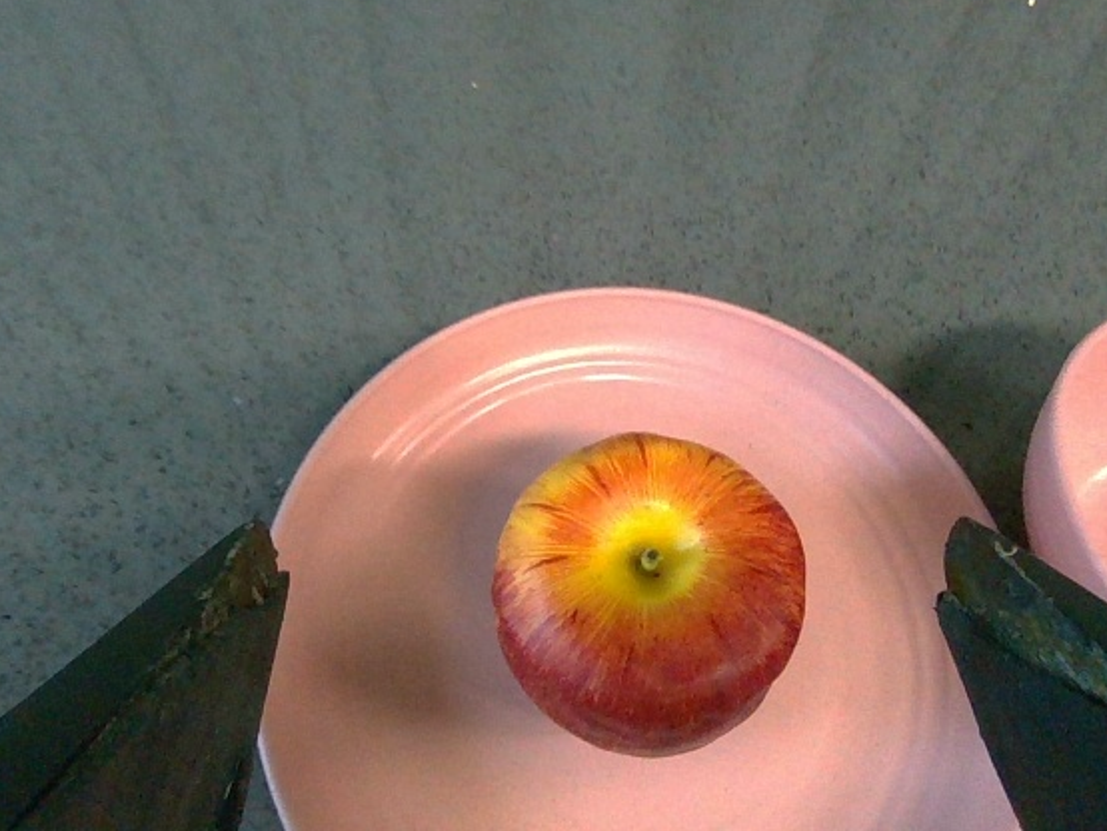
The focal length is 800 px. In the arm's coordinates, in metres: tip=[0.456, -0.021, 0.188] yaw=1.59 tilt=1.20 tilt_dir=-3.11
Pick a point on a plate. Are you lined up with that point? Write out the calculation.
Plate: at (398, 720)
Where the gripper would land if lowered vertically: (566, 703)
Offset right in the picture: about -0.041 m
Offset up in the picture: about 0.009 m, ignoring height (the point only appears below the landing spot because of the viewpoint)
Picture right, in the arm's axes = (cos(yaw), sin(yaw)) = (cos(1.59), sin(1.59)) = (-0.019, 1.000)
Picture up, in the arm's axes = (-sin(yaw), cos(yaw)) = (-1.000, -0.019)
Move = offset right * picture right + offset up * picture up = -0.041 * (-0.019, 1.000) + 0.009 * (-1.000, -0.019) = (-0.008, -0.041) m
Goal = tip + move = (0.456, -0.021) + (-0.008, -0.041) = (0.448, -0.062) m
Distance to move = sqrt((-0.008)^2 + (-0.041)^2) = 0.042 m
Lined up (within 0.02 m)? 0.042 >= 0.02, so no
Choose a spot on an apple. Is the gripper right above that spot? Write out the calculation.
Apple: at (648, 590)
Where the gripper would land if lowered vertically: (566, 703)
Offset right in the picture: about 0.016 m
Offset up in the picture: about 0.020 m
Picture right, in the arm's axes = (cos(yaw), sin(yaw)) = (cos(1.59), sin(1.59)) = (-0.019, 1.000)
Picture up, in the arm's axes = (-sin(yaw), cos(yaw)) = (-1.000, -0.019)
Move = offset right * picture right + offset up * picture up = 0.016 * (-0.019, 1.000) + 0.020 * (-1.000, -0.019) = (-0.020, 0.016) m
Goal = tip + move = (0.456, -0.021) + (-0.020, 0.016) = (0.436, -0.005) m
Distance to move = sqrt((-0.020)^2 + 0.016^2) = 0.026 m
Lined up (within 0.02 m)? 0.026 >= 0.02, so no
